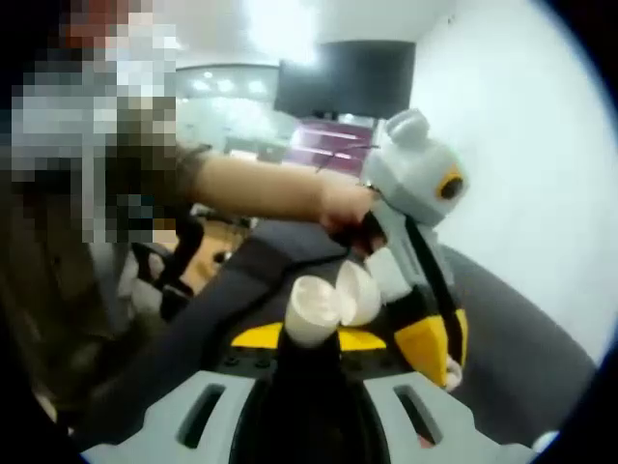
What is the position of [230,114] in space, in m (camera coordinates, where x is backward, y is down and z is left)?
(-2.285, -1.600, 1.064)

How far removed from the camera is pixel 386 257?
11.6 cm

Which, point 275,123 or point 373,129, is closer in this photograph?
point 373,129

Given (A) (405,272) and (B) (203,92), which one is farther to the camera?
(B) (203,92)

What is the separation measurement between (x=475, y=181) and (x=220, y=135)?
9.114 ft

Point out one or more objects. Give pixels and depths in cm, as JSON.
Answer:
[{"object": "white charging case", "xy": [313, 311], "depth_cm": 9.8}, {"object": "earphone", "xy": [452, 373], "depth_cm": 8.2}]

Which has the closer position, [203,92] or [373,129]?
[373,129]

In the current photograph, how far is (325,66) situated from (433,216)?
0.862 metres

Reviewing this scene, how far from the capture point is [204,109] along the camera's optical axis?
2.225m

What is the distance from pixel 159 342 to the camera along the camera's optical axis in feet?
0.276

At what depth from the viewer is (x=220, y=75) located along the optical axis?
6.833 ft

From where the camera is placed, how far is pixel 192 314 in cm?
11.7

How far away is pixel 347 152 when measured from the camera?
724mm

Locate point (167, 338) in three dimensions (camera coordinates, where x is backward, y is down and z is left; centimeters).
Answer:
(-8.9, 6.3, 8.5)

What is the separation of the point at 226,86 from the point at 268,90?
0.636 meters

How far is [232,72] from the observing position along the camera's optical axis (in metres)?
2.090

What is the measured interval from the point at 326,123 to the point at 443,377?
89.0cm

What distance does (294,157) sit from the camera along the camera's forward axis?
846mm
